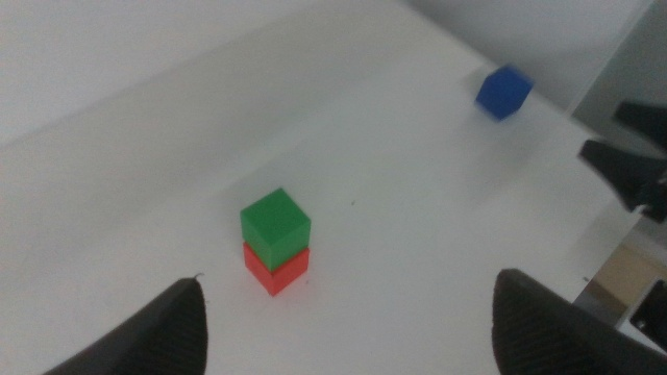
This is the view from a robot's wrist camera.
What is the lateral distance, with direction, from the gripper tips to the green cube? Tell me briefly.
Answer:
Probably 57 mm left.
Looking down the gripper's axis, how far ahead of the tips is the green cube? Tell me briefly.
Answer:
The green cube: 296 mm.
